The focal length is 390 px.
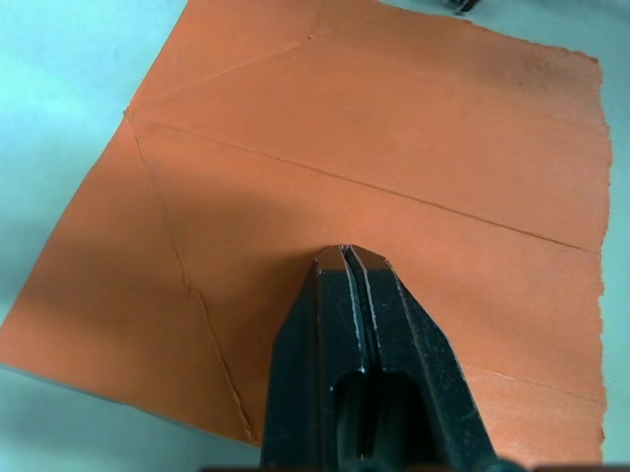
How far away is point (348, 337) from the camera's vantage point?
0.06 m

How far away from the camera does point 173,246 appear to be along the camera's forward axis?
0.10 meters

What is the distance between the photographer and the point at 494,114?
0.401 feet

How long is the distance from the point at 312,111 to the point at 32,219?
83mm

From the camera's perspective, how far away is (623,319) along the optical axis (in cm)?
10.1

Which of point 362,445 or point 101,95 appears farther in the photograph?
point 101,95

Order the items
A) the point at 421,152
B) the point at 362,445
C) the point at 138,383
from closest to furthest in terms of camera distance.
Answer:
1. the point at 362,445
2. the point at 138,383
3. the point at 421,152

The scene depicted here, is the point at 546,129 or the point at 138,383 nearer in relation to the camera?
the point at 138,383

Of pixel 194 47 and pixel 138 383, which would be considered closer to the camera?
pixel 138 383

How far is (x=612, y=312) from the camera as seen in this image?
101 millimetres

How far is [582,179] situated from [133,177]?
0.13 m

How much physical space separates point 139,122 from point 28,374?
70mm

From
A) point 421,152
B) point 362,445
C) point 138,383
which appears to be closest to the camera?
point 362,445

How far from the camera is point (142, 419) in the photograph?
0.279ft

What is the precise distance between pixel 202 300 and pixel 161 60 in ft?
0.27

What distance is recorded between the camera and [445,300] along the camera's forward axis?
0.10 metres

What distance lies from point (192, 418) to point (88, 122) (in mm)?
90

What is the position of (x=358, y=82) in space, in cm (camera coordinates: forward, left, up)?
(12.1, -1.4, 4.8)

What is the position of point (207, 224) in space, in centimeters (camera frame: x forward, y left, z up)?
(10.0, 2.8, 0.3)

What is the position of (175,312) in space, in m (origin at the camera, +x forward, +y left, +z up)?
(0.090, 0.033, -0.018)

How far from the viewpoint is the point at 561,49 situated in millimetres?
132

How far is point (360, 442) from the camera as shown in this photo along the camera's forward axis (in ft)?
0.21

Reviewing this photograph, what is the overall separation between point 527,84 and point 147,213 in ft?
0.41
